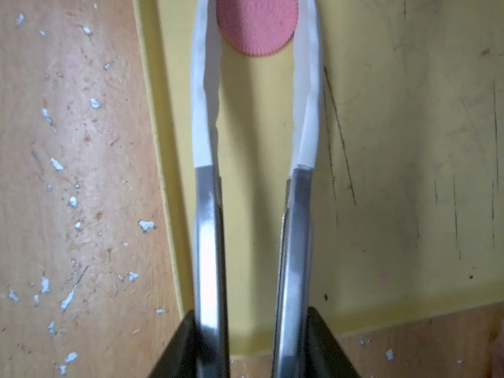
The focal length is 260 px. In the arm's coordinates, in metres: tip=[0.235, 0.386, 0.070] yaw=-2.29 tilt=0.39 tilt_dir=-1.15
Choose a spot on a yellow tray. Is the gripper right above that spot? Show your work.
Yellow tray: at (464, 201)
Spot straight below the gripper: (229, 254)
Gap right in the image ≈ 0.151 m
Gap up in the image ≈ 0.025 m
Image right, in the arm's axes = (cos(yaw), sin(yaw)) = (cos(-2.29), sin(-2.29)) = (-0.659, -0.752)
Image up, in the arm's axes = (-sin(yaw), cos(yaw)) = (0.752, -0.659)
Move = gap right · image right + gap up · image up = 0.151 · (-0.659, -0.752) + 0.025 · (0.752, -0.659) = (-0.081, -0.130) m
New position = tip + move = (0.235, 0.386) + (-0.081, -0.130) = (0.154, 0.256) m
Distance to move = √((-0.081)² + (-0.130)²) = 0.153 m
Lined up (within 0.02 m)? 0.153 ≥ 0.02, so no
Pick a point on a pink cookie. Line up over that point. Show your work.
Pink cookie: at (257, 0)
Spot straight below the gripper: (229, 254)
Gap right in the image ≈ 0.013 m
Gap up in the image ≈ 0.126 m
Image right, in the arm's axes = (cos(yaw), sin(yaw)) = (cos(-2.29), sin(-2.29)) = (-0.659, -0.752)
Image up, in the arm's axes = (-sin(yaw), cos(yaw)) = (0.752, -0.659)
Move = gap right · image right + gap up · image up = 0.013 · (-0.659, -0.752) + 0.126 · (0.752, -0.659) = (0.086, -0.093) m
New position = tip + move = (0.235, 0.386) + (0.086, -0.093) = (0.321, 0.293) m
Distance to move = √(0.086² + (-0.093)²) = 0.127 m
Already lined up (within 0.02 m)? 0.127 ≥ 0.02, so no
